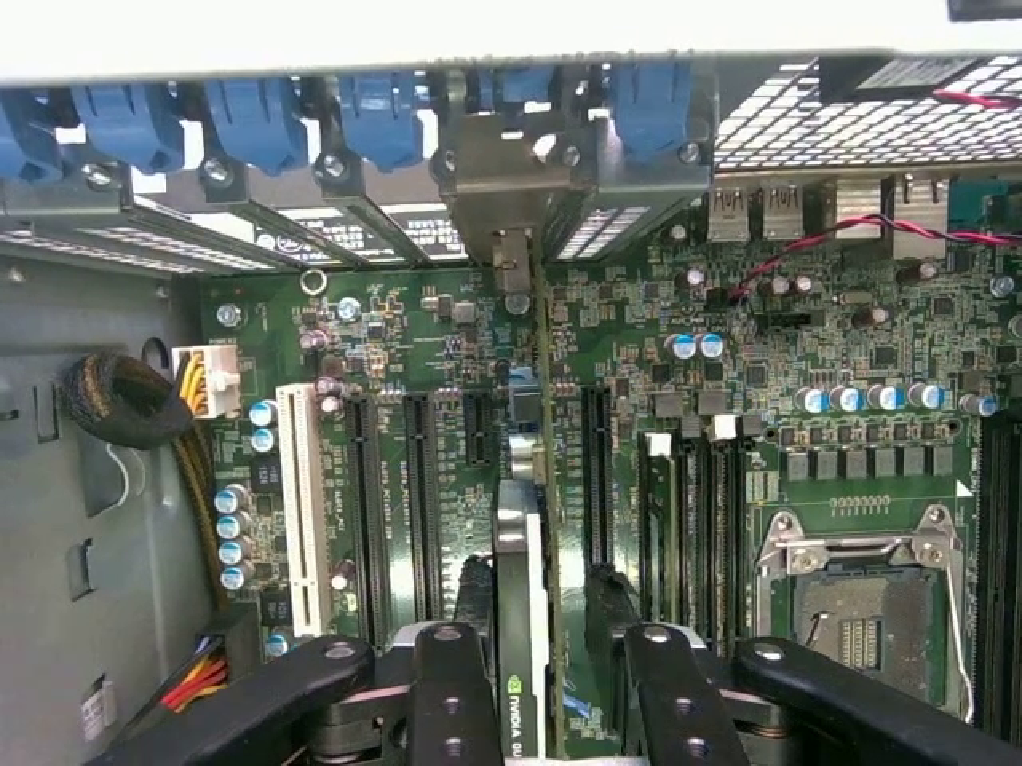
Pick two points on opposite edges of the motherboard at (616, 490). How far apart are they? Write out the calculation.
True size ≈ 26.7 cm
Opposite edges: (234, 521), (980, 461)
Size in the image = sqrt((980 - 234)^2 + (521 - 461)^2) = 748 px
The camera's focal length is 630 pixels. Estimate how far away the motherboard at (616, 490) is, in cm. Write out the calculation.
Depth = focal length * true size / size in the image = 630 * 26.7 / 748 = 22.5 cm
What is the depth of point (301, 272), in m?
0.215
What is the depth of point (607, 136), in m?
0.107
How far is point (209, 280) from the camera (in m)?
0.216
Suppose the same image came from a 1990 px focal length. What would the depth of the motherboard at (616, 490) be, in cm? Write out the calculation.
Depth = focal length * true size / size in the image = 1990 * 26.7 / 748 = 71.0 cm
